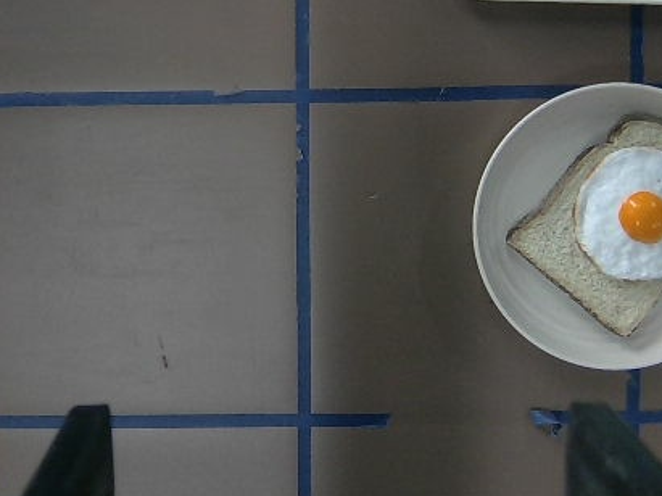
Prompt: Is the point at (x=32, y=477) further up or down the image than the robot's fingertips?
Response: down

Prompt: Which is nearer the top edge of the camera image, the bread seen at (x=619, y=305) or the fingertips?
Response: the bread seen at (x=619, y=305)

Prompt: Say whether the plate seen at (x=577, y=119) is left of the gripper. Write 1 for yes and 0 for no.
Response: 0

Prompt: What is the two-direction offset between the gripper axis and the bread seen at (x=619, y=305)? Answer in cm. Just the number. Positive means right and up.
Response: (+22.4, -8.6)

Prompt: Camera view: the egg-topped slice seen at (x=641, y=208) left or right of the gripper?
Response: right

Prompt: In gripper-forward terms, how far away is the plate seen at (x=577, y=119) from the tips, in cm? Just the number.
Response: 37.4

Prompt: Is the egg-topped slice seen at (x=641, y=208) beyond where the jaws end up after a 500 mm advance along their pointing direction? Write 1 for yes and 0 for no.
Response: 0

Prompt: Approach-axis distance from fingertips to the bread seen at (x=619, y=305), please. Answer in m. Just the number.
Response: 0.353

